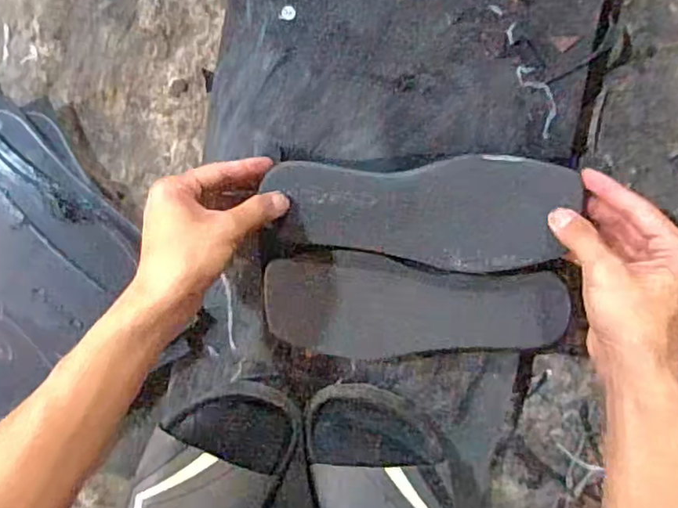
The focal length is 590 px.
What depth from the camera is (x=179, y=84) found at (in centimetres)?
48.1

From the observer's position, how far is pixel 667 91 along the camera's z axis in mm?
494

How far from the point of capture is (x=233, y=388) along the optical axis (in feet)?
1.65

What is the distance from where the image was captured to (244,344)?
503 millimetres

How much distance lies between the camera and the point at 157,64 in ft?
1.57

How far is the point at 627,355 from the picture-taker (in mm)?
395

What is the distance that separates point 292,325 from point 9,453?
0.756ft

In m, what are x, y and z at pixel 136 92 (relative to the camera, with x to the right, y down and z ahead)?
(-0.173, -0.138, 0.482)

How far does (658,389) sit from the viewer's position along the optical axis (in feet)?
1.26

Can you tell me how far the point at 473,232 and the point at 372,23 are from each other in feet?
0.60

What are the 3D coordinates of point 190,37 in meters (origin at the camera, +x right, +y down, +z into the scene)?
(-0.125, -0.182, 0.475)

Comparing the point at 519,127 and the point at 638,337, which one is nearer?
the point at 638,337

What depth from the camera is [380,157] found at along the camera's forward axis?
48.3 centimetres

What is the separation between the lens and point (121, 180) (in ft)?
1.62

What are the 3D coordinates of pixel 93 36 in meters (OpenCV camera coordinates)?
(-0.208, -0.185, 0.472)

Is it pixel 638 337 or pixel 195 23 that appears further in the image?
pixel 195 23

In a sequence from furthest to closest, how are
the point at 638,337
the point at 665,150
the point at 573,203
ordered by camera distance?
1. the point at 665,150
2. the point at 573,203
3. the point at 638,337

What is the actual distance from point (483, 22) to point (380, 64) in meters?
0.09

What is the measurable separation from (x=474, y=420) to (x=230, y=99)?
1.106ft

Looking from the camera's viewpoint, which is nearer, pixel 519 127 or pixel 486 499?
pixel 519 127

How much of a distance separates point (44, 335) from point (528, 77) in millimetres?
439

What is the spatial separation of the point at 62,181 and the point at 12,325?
0.409ft

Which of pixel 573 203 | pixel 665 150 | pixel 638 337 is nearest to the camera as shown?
pixel 638 337
